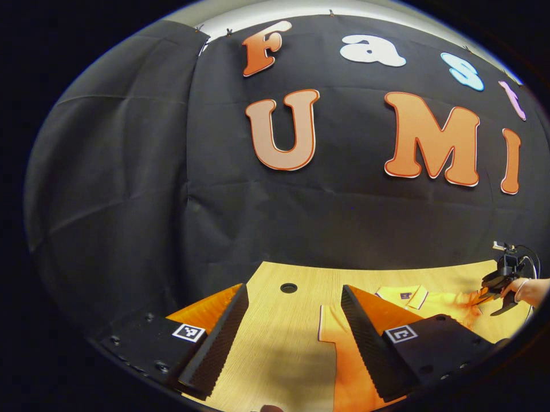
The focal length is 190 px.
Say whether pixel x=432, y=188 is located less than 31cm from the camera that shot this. No.
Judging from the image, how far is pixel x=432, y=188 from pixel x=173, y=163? 90.9cm.
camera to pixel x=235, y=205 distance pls 70.4cm.
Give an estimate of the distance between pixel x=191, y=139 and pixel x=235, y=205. 35.1cm.
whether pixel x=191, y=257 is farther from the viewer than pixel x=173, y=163 Yes.
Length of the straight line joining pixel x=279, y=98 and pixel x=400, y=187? 53.5cm.
